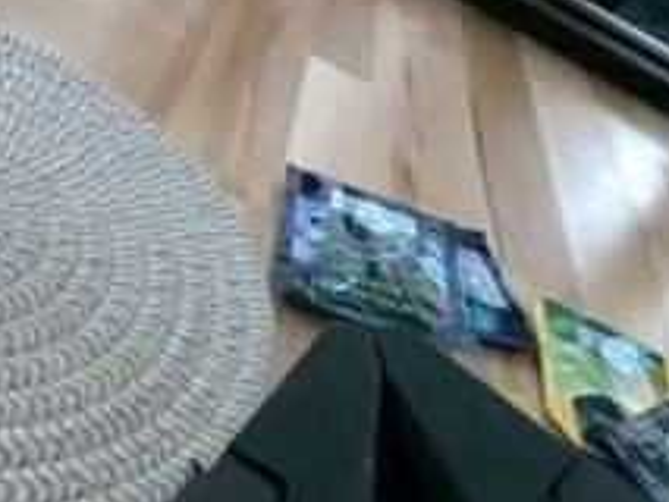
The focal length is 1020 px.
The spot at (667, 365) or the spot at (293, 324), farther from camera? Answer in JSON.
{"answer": "spot at (667, 365)"}

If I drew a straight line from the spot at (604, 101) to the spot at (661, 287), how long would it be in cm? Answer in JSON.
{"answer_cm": 20.7}

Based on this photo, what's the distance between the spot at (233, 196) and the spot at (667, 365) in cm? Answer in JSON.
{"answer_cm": 17.7}

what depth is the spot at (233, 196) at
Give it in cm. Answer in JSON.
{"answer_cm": 33.6}

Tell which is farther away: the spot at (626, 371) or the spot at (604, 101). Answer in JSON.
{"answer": "spot at (604, 101)"}

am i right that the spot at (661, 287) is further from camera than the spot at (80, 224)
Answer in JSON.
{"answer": true}

